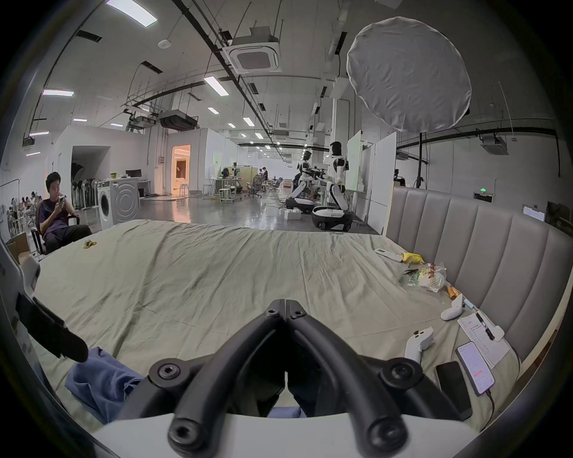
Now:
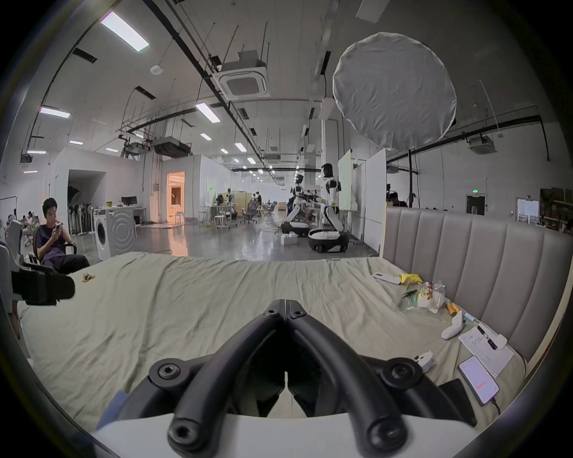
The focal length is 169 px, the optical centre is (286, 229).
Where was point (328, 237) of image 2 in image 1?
[332, 214]
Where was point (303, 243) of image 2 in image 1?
[307, 219]
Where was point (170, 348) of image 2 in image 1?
[165, 306]
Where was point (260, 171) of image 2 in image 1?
[267, 147]
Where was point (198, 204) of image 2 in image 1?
[203, 177]
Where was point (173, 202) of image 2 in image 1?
[178, 175]
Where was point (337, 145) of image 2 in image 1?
[348, 125]
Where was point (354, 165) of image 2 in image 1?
[364, 147]
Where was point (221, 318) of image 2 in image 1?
[220, 278]
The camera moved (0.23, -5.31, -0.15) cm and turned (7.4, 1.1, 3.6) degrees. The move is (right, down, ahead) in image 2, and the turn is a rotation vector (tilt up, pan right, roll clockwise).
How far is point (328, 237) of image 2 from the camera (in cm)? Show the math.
In image 1: (332, 214)
Lens distortion: small
Corrected for the turn = (332, 214) rotated by (-7.4, -1.1, -3.6) degrees = (328, 233)
Shift in y = 233 - 237 = -4 px, too small to triangulate
Depth ≈ 280.7 cm
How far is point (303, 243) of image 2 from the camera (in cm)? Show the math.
In image 1: (307, 219)
Lens distortion: small
Corrected for the turn = (307, 219) rotated by (-7.4, -1.1, -3.6) degrees = (304, 240)
Shift in y = 240 - 243 = -3 px, too small to triangulate
Depth ≈ 358.5 cm
